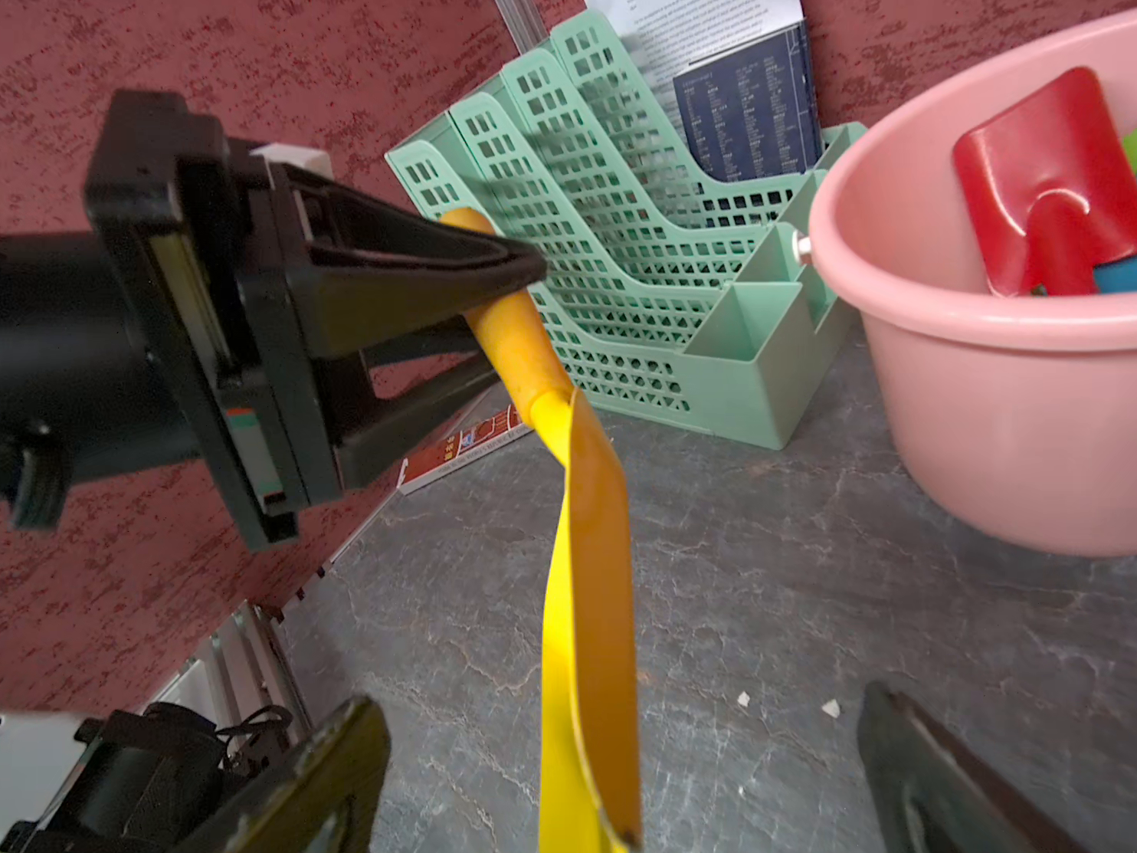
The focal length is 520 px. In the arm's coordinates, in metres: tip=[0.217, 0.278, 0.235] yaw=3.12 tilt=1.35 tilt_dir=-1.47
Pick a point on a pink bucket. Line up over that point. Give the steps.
Pink bucket: pixel (1098, 426)
Where the gripper would land: below the image
Error right in the image ≈ 0.152 m
Error up in the image ≈ 0.114 m
Image right, in the arm's axes = (cos(yaw), sin(yaw)) = (cos(3.12), sin(3.12)) = (-1.000, 0.022)
Image up, in the arm's axes = (-sin(yaw), cos(yaw)) = (-0.022, -1.000)
Move = error right × image right + error up × image up = 0.152 × (-1.000, 0.022) + 0.114 × (-0.022, -1.000) = (-0.155, -0.111) m
New position = tip + move = (0.217, 0.278) + (-0.155, -0.111) = (0.062, 0.167) m
Distance to move = √((-0.155)² + (-0.111)²) = 0.191 m
Lined up before the move (within 0.02 m)? 0.191 ≥ 0.02, so no
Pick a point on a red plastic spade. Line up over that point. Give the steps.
Red plastic spade: pixel (1052, 193)
Where the gripper would land: below the image
Error right in the image ≈ 0.206 m
Error up in the image ≈ 0.244 m
Image right, in the arm's axes = (cos(yaw), sin(yaw)) = (cos(3.12), sin(3.12)) = (-1.000, 0.022)
Image up, in the arm's axes = (-sin(yaw), cos(yaw)) = (-0.022, -1.000)
Move = error right × image right + error up × image up = 0.206 × (-1.000, 0.022) + 0.244 × (-0.022, -1.000) = (-0.211, -0.239) m
New position = tip + move = (0.217, 0.278) + (-0.211, -0.239) = (0.006, 0.039) m
Distance to move = √((-0.211)² + (-0.239)²) = 0.319 m
Lined up before the move (within 0.02 m)? 0.319 ≥ 0.02, so no
